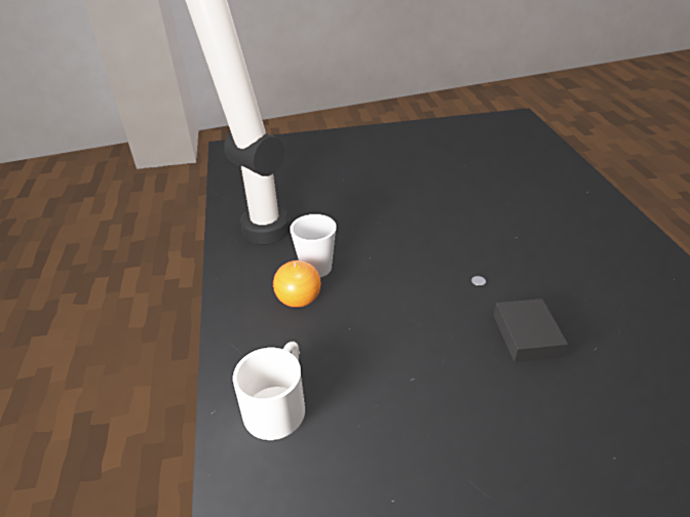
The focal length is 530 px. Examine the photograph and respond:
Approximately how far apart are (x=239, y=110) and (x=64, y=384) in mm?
1269

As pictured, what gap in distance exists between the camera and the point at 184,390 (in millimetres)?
1631

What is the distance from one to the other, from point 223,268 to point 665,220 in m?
2.047

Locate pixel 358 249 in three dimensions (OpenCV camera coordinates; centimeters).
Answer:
(2.5, -1.6, 95.9)

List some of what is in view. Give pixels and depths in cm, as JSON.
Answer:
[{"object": "cup", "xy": [314, 248], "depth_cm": 85.2}, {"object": "mug", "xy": [268, 383], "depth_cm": 71.8}, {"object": "box", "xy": [530, 330], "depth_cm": 75.8}]

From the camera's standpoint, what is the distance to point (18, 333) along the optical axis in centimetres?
183.5

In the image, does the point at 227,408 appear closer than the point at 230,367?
Yes

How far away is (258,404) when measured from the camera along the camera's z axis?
0.623 metres

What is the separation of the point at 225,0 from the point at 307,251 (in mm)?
379

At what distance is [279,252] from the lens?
0.958 m

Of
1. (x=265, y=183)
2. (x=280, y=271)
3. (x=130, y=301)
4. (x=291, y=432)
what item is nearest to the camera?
(x=291, y=432)

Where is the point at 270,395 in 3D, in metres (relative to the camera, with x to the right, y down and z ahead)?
(-0.100, 0.184, 0.715)

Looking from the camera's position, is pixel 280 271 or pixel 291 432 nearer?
pixel 291 432

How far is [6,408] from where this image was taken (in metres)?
1.598

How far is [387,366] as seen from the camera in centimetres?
75.2

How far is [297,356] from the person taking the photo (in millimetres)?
723

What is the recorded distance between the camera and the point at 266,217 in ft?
3.150

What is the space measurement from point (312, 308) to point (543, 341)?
1.139 ft
